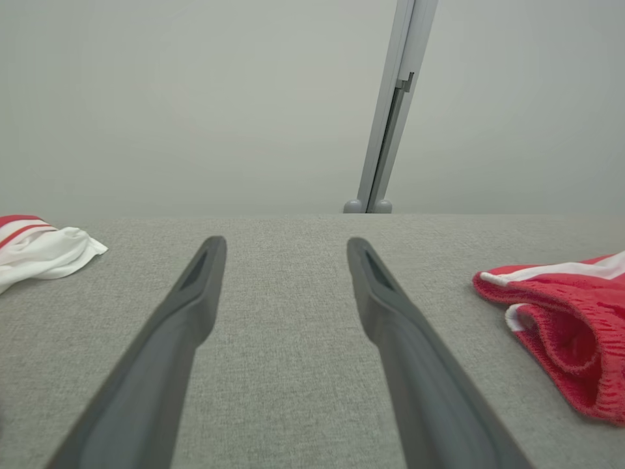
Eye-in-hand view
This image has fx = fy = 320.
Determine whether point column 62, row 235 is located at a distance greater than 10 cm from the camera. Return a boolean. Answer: true
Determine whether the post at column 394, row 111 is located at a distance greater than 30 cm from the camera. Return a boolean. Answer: true
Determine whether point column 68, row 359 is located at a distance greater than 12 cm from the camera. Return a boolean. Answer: true
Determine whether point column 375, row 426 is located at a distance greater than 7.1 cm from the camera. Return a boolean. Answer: true
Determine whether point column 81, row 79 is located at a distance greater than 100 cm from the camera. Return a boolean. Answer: false
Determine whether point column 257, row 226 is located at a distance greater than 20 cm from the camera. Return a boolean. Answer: true
